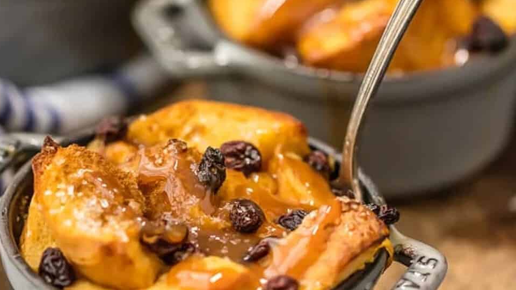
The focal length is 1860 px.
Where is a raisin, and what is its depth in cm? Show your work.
Position in the image: (166, 240)
Endpoints: (142, 229), (192, 251)
Size in pixels = √((192 − 142)² + (251 − 229)²) = 55 px
Physical size ≈ 1.5 cm
Depth = focal length × physical size / size in pixels = 1860 × 1.5 / 55 = 50.7 cm
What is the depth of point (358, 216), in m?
0.513
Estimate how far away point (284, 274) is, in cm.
50.3
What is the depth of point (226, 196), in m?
0.534
